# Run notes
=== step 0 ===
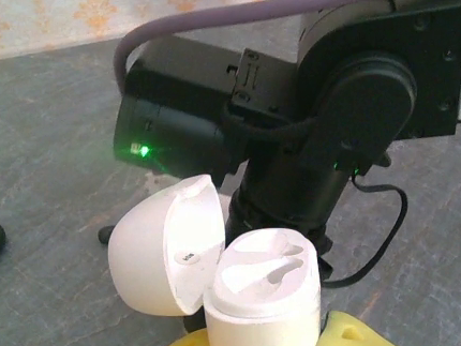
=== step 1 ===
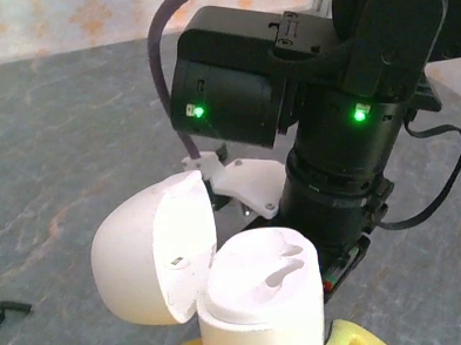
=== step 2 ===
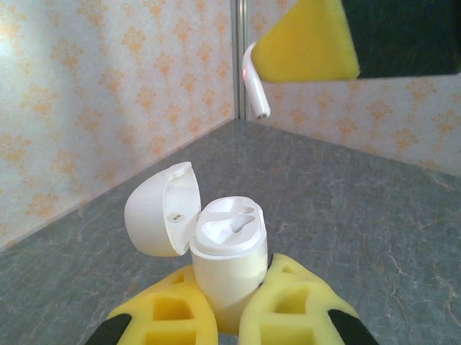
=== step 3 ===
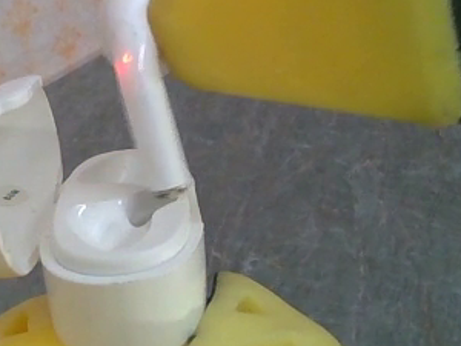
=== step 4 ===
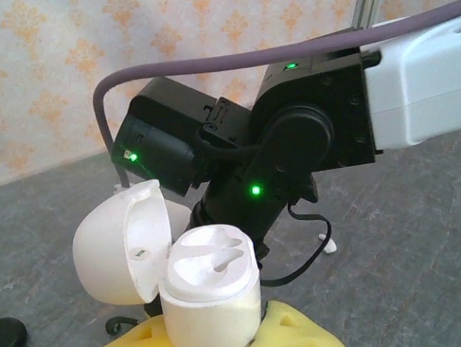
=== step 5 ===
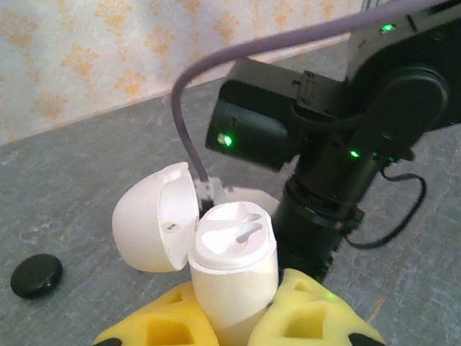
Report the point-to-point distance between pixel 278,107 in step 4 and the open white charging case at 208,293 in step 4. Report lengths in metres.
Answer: approximately 0.149 meters
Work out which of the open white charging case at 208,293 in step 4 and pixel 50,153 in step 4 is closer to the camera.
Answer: the open white charging case at 208,293 in step 4
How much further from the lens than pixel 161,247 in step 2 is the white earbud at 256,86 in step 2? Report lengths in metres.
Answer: approximately 0.039 meters
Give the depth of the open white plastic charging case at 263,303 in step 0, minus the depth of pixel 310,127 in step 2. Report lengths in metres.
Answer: -0.771 meters
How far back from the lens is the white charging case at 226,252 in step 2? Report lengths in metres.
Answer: approximately 0.069 meters
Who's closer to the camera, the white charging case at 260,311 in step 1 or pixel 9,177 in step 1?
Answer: the white charging case at 260,311 in step 1
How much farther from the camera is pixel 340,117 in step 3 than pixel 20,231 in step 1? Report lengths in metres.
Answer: 0.334 meters
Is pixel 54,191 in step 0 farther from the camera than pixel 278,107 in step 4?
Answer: yes
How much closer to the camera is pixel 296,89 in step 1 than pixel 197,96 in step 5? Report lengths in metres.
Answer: 0.399 meters
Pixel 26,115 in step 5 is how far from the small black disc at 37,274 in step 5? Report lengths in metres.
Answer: approximately 0.317 meters
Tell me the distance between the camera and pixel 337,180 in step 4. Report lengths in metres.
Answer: approximately 0.589 meters
